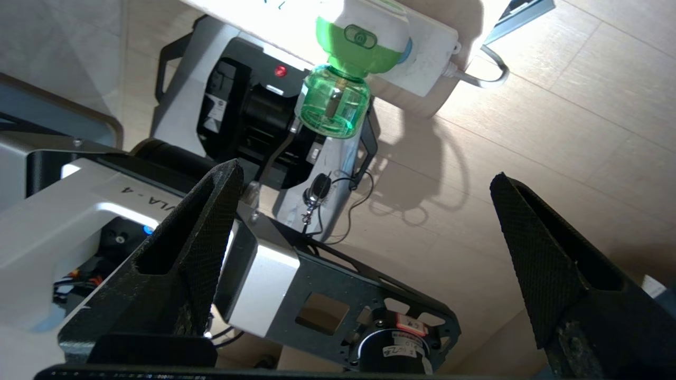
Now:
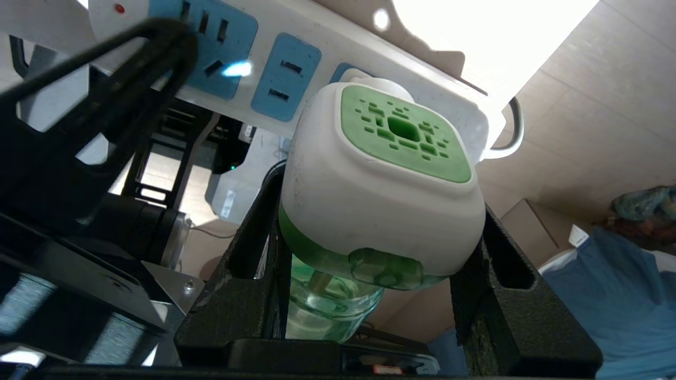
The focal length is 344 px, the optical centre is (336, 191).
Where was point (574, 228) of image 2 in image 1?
[647, 278]
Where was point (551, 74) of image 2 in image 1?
[609, 119]
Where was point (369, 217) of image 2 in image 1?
[350, 25]
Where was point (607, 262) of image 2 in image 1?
out of view
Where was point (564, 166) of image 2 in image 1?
[636, 218]
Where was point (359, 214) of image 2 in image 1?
[345, 23]
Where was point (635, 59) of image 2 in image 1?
out of view
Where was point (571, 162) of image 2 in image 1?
[644, 214]
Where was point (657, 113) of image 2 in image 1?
out of view
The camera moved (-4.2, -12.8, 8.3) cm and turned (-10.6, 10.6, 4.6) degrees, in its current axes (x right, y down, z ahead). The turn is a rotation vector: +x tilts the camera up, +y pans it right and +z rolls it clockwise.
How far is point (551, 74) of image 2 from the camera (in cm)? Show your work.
Match in image 1: (609, 119)
Lens distortion: small
Corrected for the turn = (609, 119) rotated by (10.6, -10.6, -4.6) degrees = (521, 43)
Disparity in y = 43 - 74 = -31 px
Pixels from centre = 43 - 191 = -148 px
Depth = (focal length * move down - pixels from centre * move ahead) / disparity = (344 * (-12.8) - (-148) * 8.3) / (-31) = (-4403.2 - (-1228.4)) / (-31) = -3174.8 / (-31) = 102.4 cm
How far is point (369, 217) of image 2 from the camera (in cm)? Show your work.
Match in image 1: (350, 25)
Lens distortion: small
Corrected for the turn = (350, 25) rotated by (10.6, -10.6, -4.6) degrees = (266, -63)
Disparity in y = -63 - 217 = -280 px
Pixels from centre = -63 - 191 = -254 px
Depth = (focal length * move down - pixels from centre * move ahead) / disparity = (344 * (-12.8) - (-254) * 8.3) / (-280) = (-4403.2 - (-2108.2)) / (-280) = -2295 / (-280) = 8.2 cm
